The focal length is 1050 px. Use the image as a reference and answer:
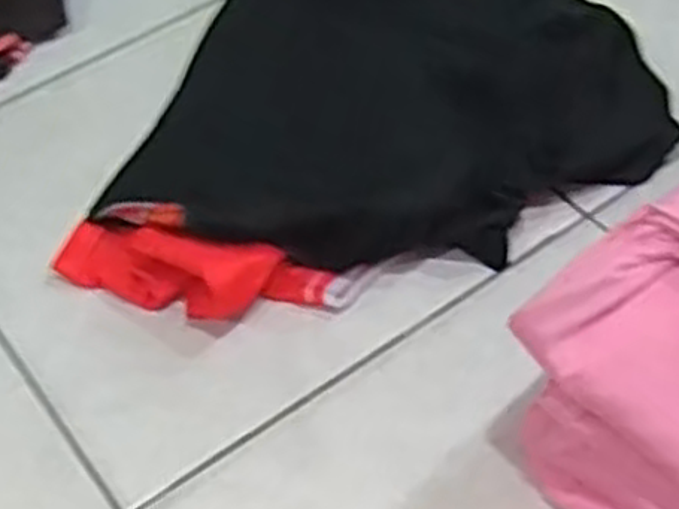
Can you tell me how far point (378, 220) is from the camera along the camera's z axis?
0.783 meters

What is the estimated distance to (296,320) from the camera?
2.433 ft

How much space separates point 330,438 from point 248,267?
139 millimetres

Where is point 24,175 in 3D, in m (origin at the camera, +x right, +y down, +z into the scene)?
(-0.251, -0.062, 0.860)

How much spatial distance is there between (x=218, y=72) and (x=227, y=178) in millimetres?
127

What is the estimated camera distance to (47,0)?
1005 mm

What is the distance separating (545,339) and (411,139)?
0.293 metres

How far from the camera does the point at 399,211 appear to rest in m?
0.787

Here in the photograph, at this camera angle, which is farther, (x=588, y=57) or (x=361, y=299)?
(x=588, y=57)

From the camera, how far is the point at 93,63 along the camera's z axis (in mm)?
970

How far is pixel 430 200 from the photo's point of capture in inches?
31.20

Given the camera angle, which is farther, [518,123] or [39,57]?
[39,57]

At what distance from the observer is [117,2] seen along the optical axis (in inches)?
39.66

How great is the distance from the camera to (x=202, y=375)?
28.51 inches

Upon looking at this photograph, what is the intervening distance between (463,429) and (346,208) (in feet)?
0.628

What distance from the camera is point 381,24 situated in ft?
2.802

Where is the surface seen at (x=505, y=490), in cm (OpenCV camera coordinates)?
(10.6, 15.0, 65.6)

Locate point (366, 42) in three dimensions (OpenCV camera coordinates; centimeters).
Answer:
(2.2, -16.6, 84.2)

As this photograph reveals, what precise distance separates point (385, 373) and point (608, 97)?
309mm

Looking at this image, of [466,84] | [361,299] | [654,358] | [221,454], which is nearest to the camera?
[654,358]

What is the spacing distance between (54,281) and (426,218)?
10.88 inches

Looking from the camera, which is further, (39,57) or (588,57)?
(39,57)

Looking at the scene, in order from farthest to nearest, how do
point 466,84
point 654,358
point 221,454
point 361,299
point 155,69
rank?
point 155,69 > point 466,84 > point 361,299 > point 221,454 > point 654,358
